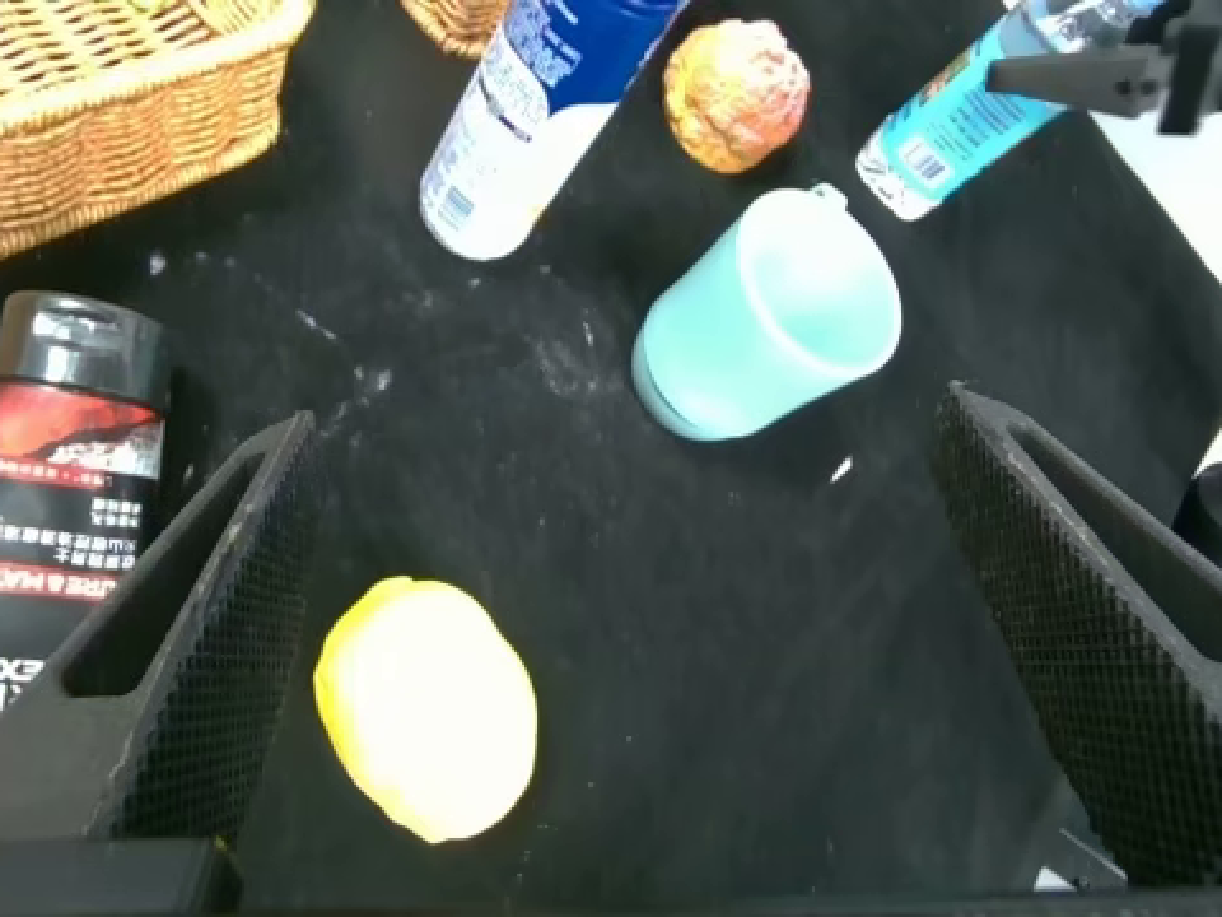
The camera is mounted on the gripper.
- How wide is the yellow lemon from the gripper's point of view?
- 0.059 meters
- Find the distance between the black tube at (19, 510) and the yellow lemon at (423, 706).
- 0.124 meters
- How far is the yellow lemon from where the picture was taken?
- 0.236 meters
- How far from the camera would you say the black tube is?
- 0.224 meters
